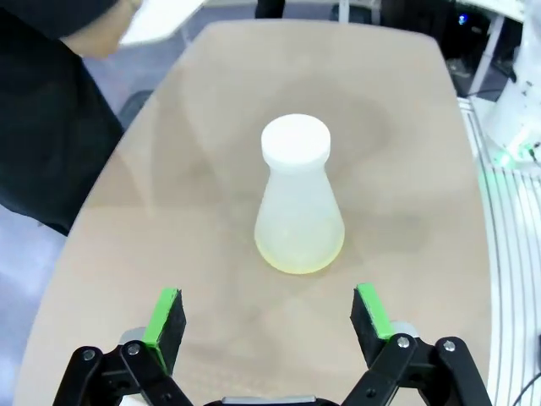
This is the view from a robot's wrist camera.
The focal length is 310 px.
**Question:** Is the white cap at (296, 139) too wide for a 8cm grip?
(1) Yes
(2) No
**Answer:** 2

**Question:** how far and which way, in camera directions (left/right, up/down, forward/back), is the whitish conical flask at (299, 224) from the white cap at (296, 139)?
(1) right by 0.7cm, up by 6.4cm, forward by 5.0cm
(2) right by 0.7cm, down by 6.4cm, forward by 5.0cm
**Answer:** 2

